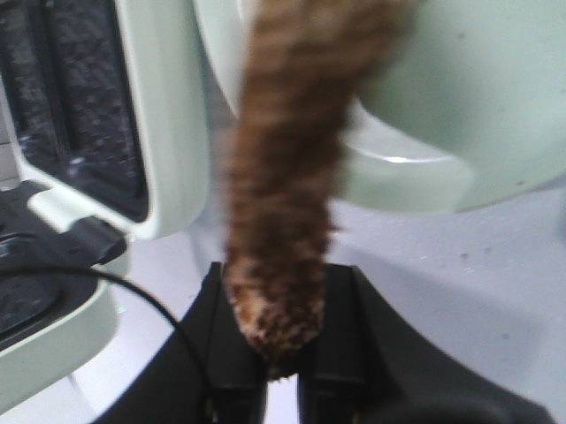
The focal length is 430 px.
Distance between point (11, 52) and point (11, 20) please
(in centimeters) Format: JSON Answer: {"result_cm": 3.0}
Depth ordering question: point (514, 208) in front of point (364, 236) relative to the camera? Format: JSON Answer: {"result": true}
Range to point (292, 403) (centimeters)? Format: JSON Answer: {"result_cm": 26.5}
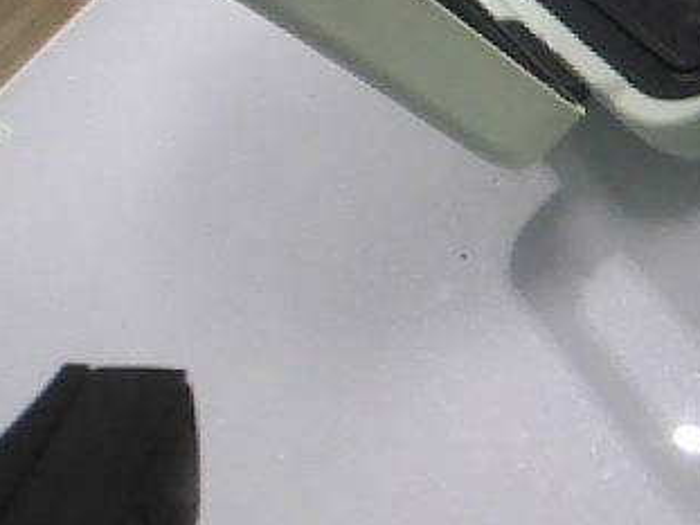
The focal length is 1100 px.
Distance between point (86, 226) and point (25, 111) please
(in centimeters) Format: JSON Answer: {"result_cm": 17.2}
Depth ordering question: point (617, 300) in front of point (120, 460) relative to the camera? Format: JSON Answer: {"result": false}
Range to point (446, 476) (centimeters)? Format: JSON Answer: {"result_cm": 41.6}
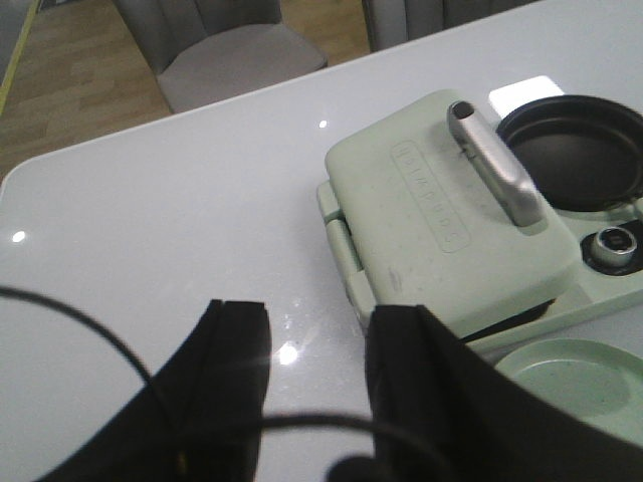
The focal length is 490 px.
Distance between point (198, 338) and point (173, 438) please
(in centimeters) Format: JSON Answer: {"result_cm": 2.5}
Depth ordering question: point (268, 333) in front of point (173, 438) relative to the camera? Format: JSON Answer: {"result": false}
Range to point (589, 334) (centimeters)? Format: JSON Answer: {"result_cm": 47.1}
